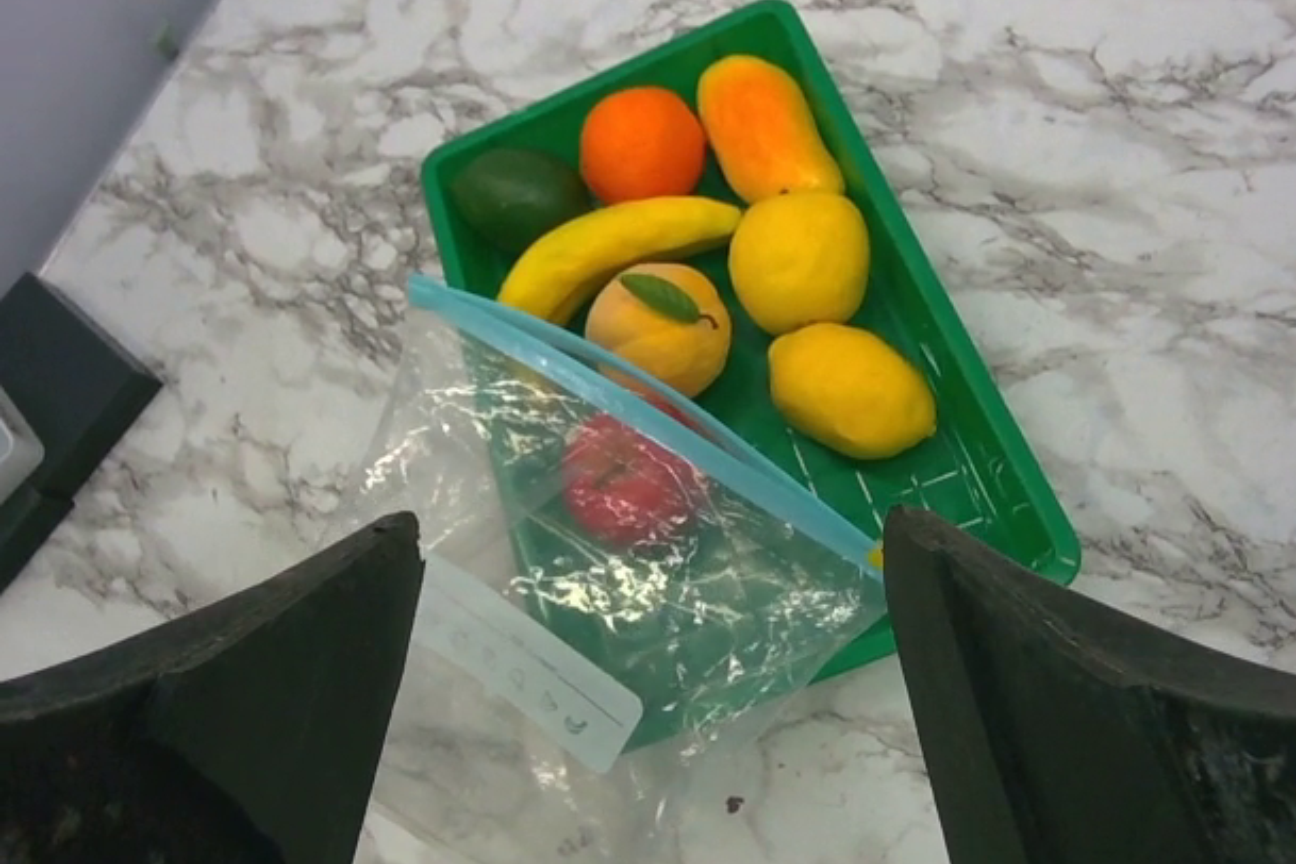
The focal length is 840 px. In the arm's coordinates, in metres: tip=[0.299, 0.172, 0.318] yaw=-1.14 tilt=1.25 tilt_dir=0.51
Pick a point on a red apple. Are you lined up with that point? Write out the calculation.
Red apple: pixel (630, 492)
Where the gripper would land if lowered vertically: (798, 651)
Error right in the picture ≈ -0.064 m
Error up in the picture ≈ 0.066 m
Picture right, in the arm's axes = (cos(yaw), sin(yaw)) = (cos(-1.14), sin(-1.14)) = (0.418, -0.909)
Picture up, in the arm's axes = (-sin(yaw), cos(yaw)) = (0.909, 0.418)
Move = error right × picture right + error up × picture up = -0.064 × (0.418, -0.909) + 0.066 × (0.909, 0.418) = (0.033, 0.086) m
Target = tip + move = (0.299, 0.172) + (0.033, 0.086) = (0.332, 0.258) m
Distance to move = √(0.033² + 0.086²) = 0.092 m
Lined up (within 0.02 m)? 0.092 ≥ 0.02, so no
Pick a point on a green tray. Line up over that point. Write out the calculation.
Green tray: pixel (975, 475)
Where the gripper would land if lowered vertically: (798, 651)
Error right in the picture ≈ 0.090 m
Error up in the picture ≈ 0.092 m
Picture right, in the arm's axes = (cos(yaw), sin(yaw)) = (cos(-1.14), sin(-1.14)) = (0.418, -0.909)
Picture up, in the arm's axes = (-sin(yaw), cos(yaw)) = (0.909, 0.418)
Move = error right × picture right + error up × picture up = 0.090 × (0.418, -0.909) + 0.092 × (0.909, 0.418) = (0.121, -0.043) m
Target = tip + move = (0.299, 0.172) + (0.121, -0.043) = (0.420, 0.129) m
Distance to move = √(0.121² + (-0.043)²) = 0.128 m
Already lined up (within 0.02 m)? 0.128 ≥ 0.02, so no
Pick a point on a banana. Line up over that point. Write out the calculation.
Banana: pixel (575, 258)
Where the gripper would land if lowered vertically: (798, 651)
Error right in the picture ≈ -0.109 m
Error up in the picture ≈ 0.212 m
Picture right, in the arm's axes = (cos(yaw), sin(yaw)) = (cos(-1.14), sin(-1.14)) = (0.418, -0.909)
Picture up, in the arm's axes = (-sin(yaw), cos(yaw)) = (0.909, 0.418)
Move = error right × picture right + error up × picture up = -0.109 × (0.418, -0.909) + 0.212 × (0.909, 0.418) = (0.147, 0.188) m
Target = tip + move = (0.299, 0.172) + (0.147, 0.188) = (0.446, 0.360) m
Distance to move = √(0.147² + 0.188²) = 0.239 m
Already lined up (within 0.02 m)? 0.239 ≥ 0.02, so no
